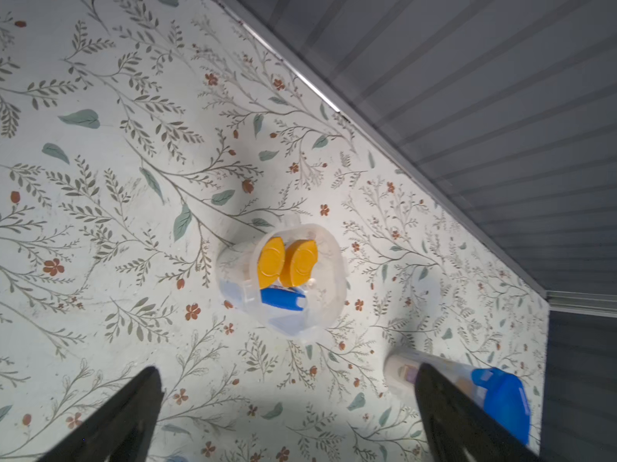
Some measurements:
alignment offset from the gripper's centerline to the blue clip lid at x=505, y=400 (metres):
0.24 right / 0.19 down
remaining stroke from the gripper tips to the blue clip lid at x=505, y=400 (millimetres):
107
